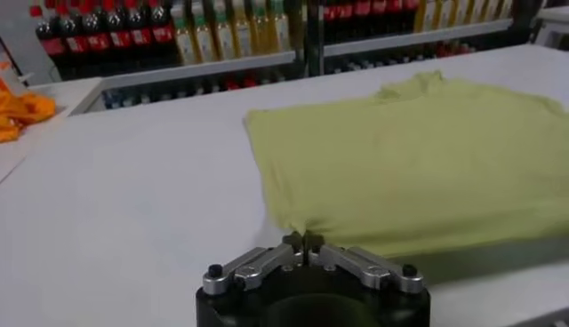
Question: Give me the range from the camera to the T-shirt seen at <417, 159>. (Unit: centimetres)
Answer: 39.3 centimetres

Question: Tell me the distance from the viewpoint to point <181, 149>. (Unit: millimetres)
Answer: 479 millimetres

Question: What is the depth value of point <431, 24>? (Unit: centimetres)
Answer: 121.5 centimetres

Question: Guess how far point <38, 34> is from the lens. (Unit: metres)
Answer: 0.932 metres

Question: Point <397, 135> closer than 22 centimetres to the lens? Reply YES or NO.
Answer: NO

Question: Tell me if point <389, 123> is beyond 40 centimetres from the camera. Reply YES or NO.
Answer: YES

